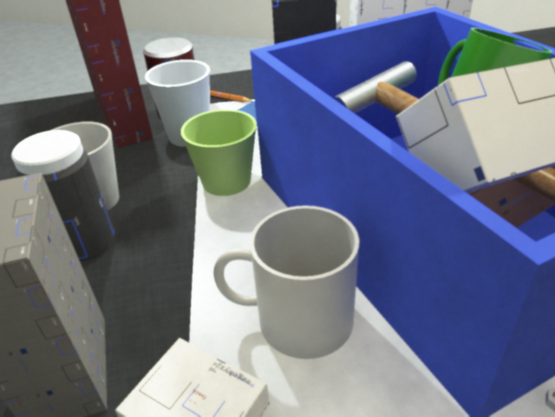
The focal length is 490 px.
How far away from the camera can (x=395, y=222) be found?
0.38 m

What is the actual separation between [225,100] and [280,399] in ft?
1.82

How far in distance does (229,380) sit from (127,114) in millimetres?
455

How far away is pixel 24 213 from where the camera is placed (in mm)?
323

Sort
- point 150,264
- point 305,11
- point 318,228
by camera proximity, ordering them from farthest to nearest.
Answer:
1. point 305,11
2. point 150,264
3. point 318,228

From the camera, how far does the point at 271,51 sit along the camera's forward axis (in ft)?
1.75

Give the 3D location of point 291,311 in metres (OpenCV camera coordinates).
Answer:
(0.011, 0.081, 0.385)

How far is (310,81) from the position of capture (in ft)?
1.89

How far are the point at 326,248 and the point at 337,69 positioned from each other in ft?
0.81

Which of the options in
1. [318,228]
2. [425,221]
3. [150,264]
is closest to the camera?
[425,221]

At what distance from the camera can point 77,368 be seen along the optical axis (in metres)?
0.36

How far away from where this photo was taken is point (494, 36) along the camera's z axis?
519 mm

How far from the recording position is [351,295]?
402mm

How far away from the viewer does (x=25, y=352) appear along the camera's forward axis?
332 millimetres

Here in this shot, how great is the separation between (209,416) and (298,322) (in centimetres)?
9.7

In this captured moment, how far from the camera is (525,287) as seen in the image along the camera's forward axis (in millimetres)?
276

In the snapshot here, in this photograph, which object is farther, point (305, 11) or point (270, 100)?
point (305, 11)

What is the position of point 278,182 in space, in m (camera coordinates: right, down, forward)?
(0.002, -0.031, 0.587)

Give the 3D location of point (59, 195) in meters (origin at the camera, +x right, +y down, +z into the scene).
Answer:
(-0.211, -0.013, 0.474)

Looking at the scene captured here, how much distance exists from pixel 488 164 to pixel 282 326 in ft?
0.66

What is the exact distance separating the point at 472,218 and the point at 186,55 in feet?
1.79
